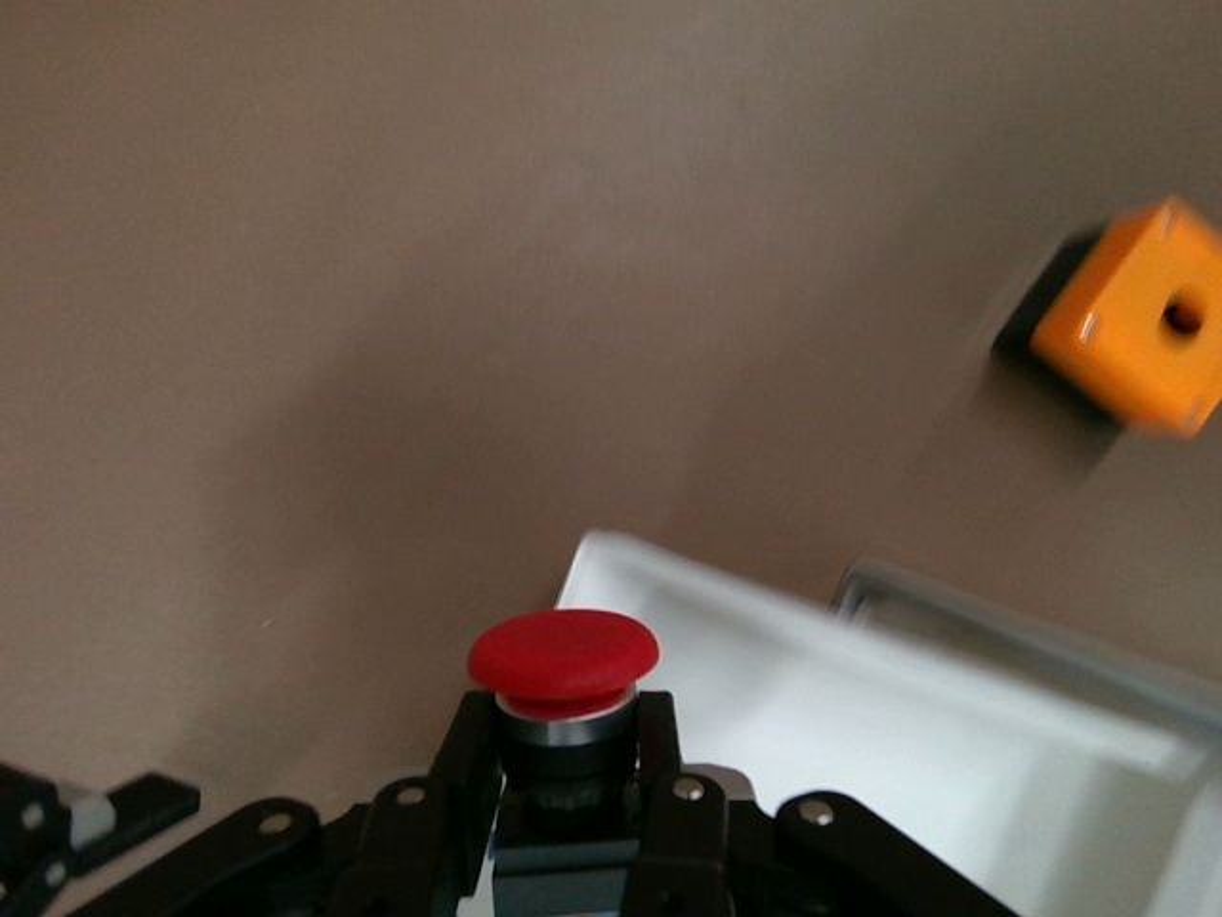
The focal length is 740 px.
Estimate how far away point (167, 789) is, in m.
0.338
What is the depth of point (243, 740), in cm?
36.6
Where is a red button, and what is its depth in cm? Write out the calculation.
Position in the image: (558, 663)
Endpoints: (468, 664), (653, 664)
Apparent span = 653 - 468 = 185 px
Real span ≈ 3.7 cm
Depth = focal length * real span / apparent span = 740 * 3.7 / 185 = 14.8 cm
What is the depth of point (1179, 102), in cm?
38.6
